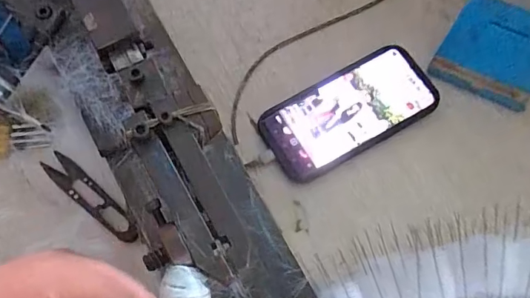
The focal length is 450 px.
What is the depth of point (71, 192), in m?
0.416
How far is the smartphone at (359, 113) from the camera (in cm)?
43.6
